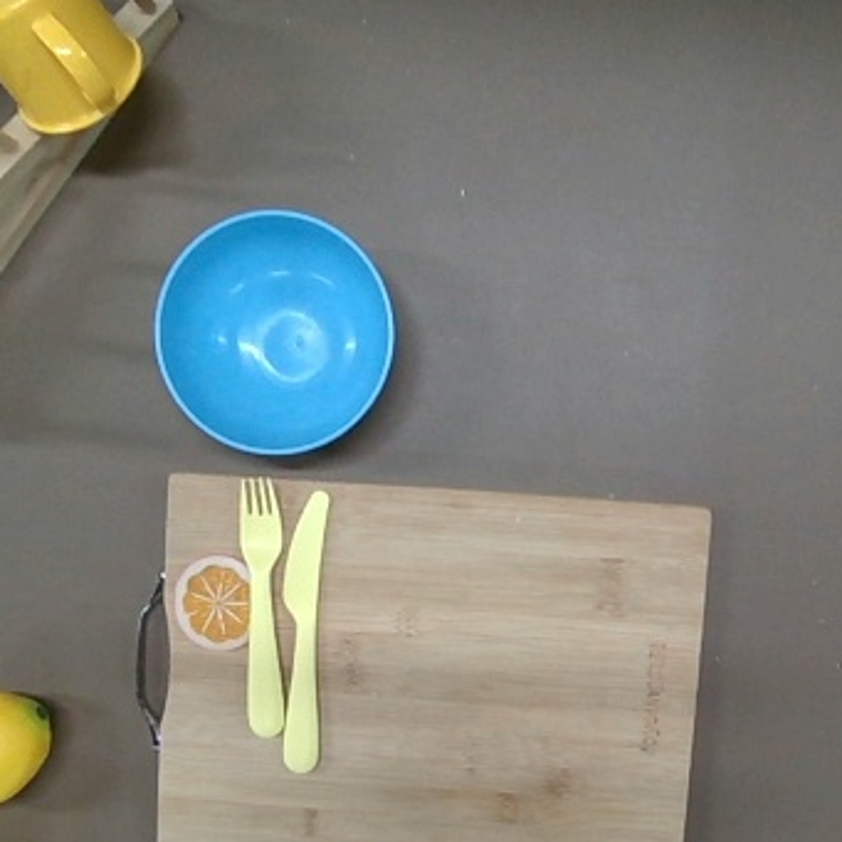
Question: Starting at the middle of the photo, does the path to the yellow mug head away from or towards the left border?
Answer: Towards

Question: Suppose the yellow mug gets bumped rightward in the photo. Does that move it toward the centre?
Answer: Yes

